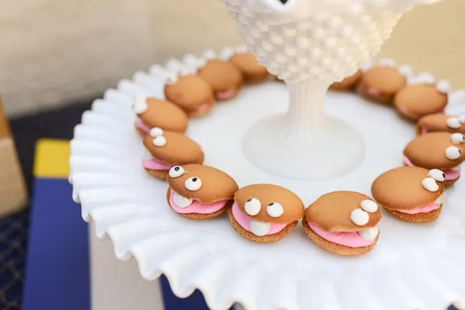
1. How far does the pedestal base seen at <303, 148> lie from the point of view of this shot in cm? Format: JSON
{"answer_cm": 51.7}
2. How big is the depth gap between the spot at <443, 129> and the brown cookie top seen at <343, 212> in cm? Format: JSON
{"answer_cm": 8.2}
3. How far does the camera sit from the cookie sandwich seen at <343, 223> in cm? Format: JSON
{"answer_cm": 43.6}
4. depth from camera for the cookie bottom half seen at <335, 246>
Give it in cm. Format: JSON
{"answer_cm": 44.4}
5. how far is it the cookie sandwich seen at <343, 223> to the cookie bottom half seen at <335, 246>
Give it in cm. Format: JSON
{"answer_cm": 1.7}
6. What's the depth of the spot at <371, 212> in this frame in cm? Format: JSON
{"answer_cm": 43.9}
